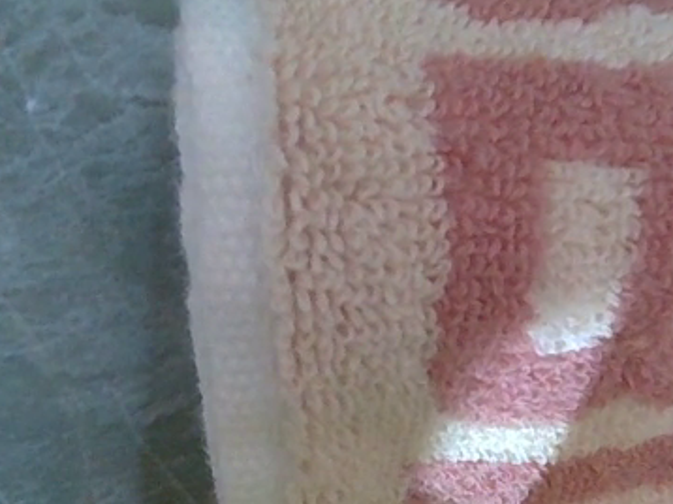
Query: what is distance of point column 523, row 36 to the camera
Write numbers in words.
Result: Eight centimetres
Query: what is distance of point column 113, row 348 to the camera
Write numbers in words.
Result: Eight centimetres
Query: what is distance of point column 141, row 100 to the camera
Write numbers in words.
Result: Eight centimetres
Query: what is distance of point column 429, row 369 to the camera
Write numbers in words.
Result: Eight centimetres
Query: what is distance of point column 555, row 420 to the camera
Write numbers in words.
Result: Eight centimetres
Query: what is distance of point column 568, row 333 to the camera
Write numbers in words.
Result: Eight centimetres
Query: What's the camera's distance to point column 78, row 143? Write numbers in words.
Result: Eight centimetres
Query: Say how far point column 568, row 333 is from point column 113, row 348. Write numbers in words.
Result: Five centimetres
